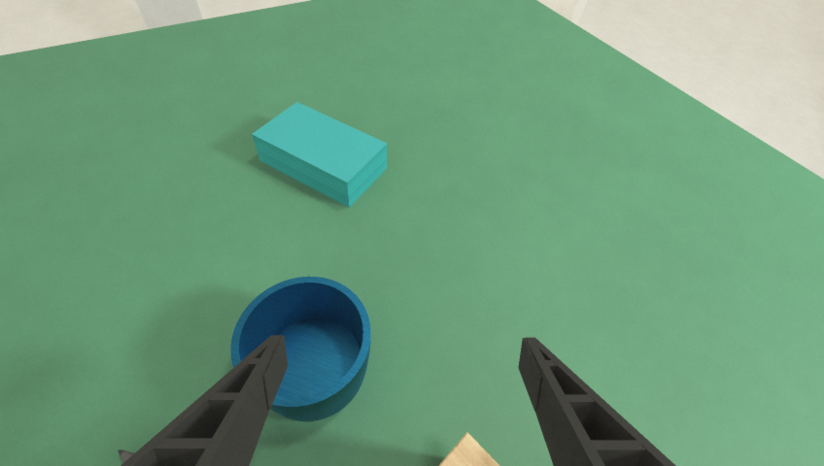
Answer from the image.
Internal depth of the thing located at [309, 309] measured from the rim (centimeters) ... 3.4
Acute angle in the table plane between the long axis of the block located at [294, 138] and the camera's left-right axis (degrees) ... 31
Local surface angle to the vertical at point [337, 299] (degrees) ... 3
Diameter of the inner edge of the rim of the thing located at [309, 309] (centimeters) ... 5.3
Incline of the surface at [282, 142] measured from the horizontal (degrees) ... 1
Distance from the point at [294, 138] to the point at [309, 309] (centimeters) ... 12.6
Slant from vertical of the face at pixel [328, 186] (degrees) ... 0
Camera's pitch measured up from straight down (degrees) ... 37
